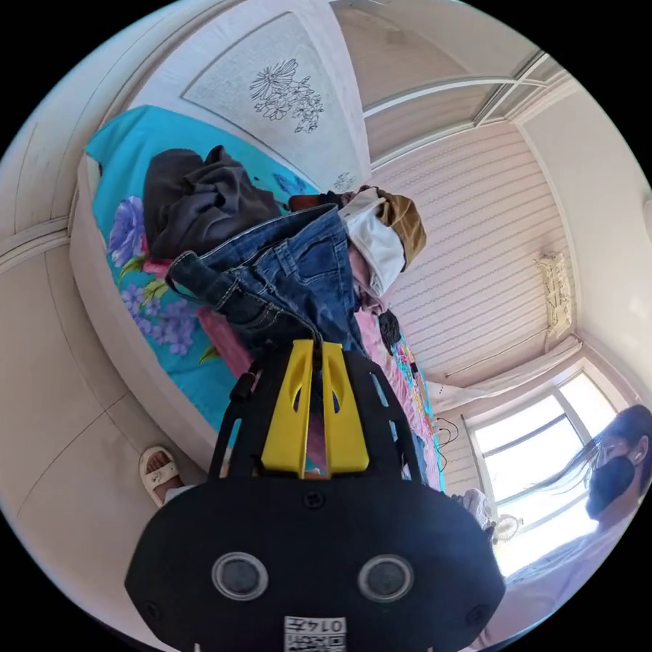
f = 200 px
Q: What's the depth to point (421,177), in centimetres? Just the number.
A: 183.9
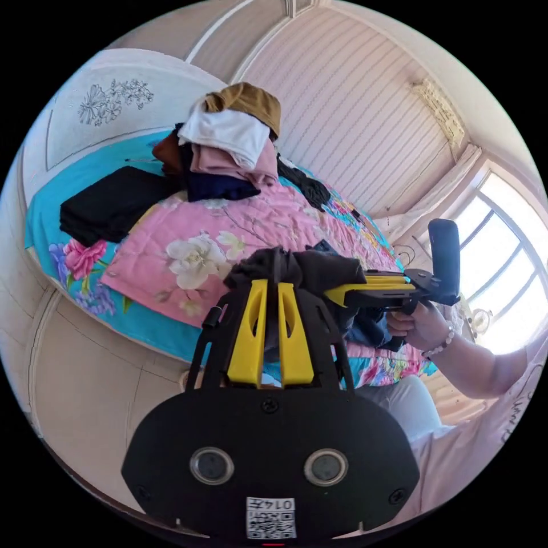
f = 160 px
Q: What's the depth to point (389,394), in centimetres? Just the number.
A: 50.4
